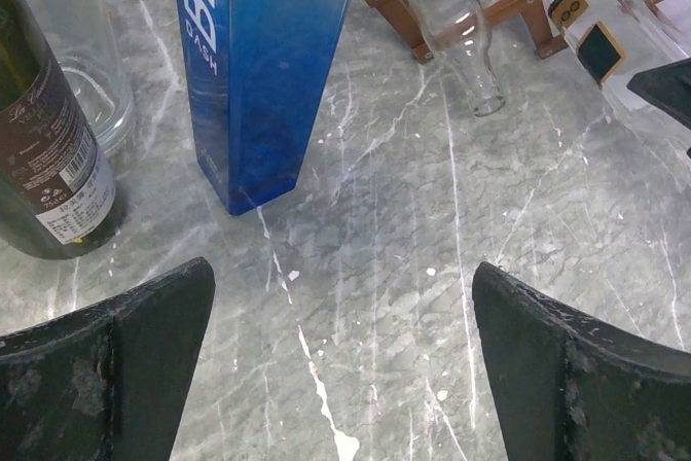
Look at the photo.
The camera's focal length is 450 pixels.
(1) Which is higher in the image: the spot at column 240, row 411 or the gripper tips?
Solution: The gripper tips are higher in the image.
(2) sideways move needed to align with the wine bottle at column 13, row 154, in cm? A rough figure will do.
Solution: Probably 14 centimetres to the left.
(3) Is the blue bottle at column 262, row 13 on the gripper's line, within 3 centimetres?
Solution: No.
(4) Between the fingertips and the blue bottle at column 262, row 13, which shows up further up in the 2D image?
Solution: The blue bottle at column 262, row 13 is further up in the 2D image.
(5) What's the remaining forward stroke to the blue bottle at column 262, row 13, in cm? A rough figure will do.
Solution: Roughly 9 centimetres.
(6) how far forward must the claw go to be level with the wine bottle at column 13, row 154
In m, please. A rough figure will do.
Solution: It's 0.06 metres.
